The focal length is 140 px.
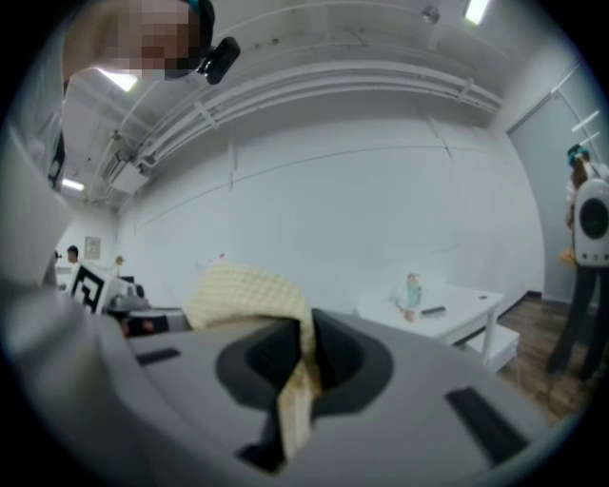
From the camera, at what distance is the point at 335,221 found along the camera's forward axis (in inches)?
46.31

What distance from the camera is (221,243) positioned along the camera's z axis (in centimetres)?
133.4

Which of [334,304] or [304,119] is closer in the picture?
[334,304]

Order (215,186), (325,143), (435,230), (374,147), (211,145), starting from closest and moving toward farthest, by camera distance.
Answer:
(435,230) → (374,147) → (325,143) → (215,186) → (211,145)

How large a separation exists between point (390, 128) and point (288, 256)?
1.698 m

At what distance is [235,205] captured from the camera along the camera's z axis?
1.341 metres

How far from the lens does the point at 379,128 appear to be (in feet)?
3.946

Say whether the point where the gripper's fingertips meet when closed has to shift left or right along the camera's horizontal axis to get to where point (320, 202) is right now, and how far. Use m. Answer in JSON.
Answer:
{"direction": "right", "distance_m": 0.107}

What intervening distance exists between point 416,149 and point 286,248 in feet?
5.321

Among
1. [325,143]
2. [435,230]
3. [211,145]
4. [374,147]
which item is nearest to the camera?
[435,230]

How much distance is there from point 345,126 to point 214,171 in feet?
5.288

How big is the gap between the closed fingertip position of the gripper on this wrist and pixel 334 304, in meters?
1.146

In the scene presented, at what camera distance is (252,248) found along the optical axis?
4.172 feet

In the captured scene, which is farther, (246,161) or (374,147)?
(246,161)

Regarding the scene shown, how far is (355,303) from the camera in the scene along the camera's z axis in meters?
1.093

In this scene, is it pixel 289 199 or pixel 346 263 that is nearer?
pixel 346 263

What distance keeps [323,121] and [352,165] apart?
0.702 metres

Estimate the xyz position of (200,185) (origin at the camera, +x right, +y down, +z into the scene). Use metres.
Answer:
(-1.379, -0.700, 1.503)

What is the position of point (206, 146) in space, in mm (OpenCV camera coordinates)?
(-1466, -1331, 1573)

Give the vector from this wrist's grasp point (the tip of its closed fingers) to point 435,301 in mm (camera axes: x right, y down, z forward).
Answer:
(884, 378, 646)

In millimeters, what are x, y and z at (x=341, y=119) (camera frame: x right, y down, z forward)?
(360, -1336, 1288)

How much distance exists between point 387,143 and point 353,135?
1.164 ft

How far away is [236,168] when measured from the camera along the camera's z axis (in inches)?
56.67

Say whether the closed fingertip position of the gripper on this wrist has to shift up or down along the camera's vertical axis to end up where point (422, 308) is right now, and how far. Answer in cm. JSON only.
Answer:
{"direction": "down", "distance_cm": 39.7}

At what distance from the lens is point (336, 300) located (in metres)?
1.121

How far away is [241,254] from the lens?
4.221 feet

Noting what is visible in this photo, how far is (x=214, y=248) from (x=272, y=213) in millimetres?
742
